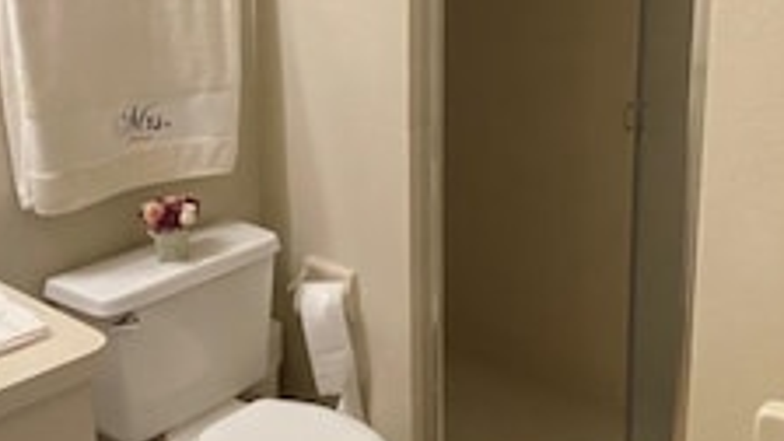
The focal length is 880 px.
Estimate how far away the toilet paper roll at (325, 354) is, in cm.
201.2
